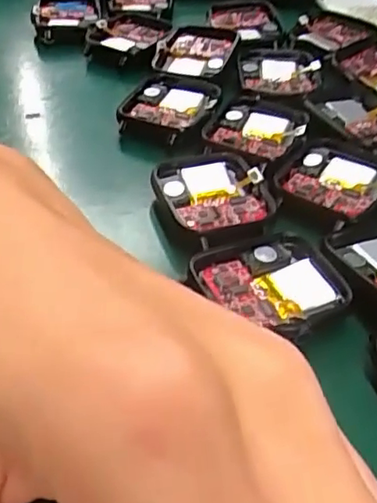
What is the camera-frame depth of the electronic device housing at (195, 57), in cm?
29.6
